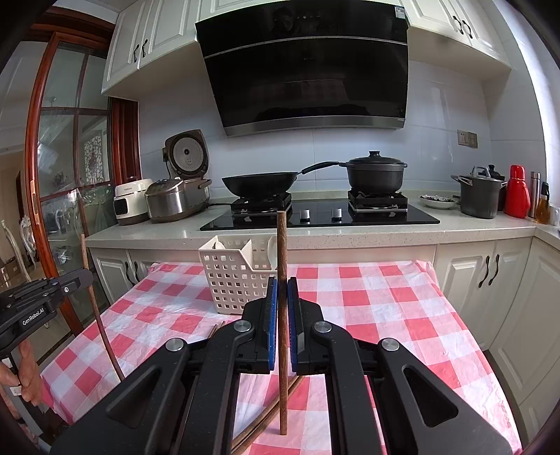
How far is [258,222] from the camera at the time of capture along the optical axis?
0.732m

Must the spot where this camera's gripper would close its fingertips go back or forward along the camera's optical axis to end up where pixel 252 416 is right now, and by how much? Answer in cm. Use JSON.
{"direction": "forward", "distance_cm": 7.1}

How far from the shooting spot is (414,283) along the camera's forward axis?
448 mm

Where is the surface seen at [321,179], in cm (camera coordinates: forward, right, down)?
(112.1, 21.4, -27.8)

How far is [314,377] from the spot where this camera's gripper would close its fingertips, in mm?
223

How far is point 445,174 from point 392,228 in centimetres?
83.0

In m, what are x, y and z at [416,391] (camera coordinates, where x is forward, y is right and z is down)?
(0.044, 0.043, 0.051)

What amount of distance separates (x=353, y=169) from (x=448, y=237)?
0.420 metres

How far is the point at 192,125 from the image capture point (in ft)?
3.684

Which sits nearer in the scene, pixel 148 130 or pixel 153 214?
pixel 153 214

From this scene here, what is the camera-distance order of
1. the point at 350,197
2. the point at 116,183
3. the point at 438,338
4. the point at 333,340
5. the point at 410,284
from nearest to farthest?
the point at 333,340 → the point at 438,338 → the point at 410,284 → the point at 350,197 → the point at 116,183

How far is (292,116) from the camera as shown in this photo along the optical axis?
931 millimetres

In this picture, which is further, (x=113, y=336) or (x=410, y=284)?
(x=410, y=284)

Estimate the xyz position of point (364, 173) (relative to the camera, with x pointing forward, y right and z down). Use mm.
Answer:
(722, 298, -210)

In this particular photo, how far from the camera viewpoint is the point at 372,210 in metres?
0.742

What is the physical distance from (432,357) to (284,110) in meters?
1.047

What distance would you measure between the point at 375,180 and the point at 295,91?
540mm

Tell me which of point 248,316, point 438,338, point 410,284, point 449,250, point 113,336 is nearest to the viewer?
point 248,316

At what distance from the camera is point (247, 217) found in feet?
2.679

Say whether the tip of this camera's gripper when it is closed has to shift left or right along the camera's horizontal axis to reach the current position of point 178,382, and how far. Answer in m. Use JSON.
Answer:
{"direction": "left", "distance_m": 0.032}

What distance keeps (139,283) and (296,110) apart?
0.959m

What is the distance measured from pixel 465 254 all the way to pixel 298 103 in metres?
0.930

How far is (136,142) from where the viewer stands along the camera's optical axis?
1.189 meters

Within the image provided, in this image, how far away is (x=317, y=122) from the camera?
0.940 metres

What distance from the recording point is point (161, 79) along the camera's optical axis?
2.984 feet

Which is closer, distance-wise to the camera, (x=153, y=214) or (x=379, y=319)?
(x=379, y=319)

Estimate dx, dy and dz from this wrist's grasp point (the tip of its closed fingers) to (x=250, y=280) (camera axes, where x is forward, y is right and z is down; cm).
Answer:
(25.0, -5.7, 5.1)
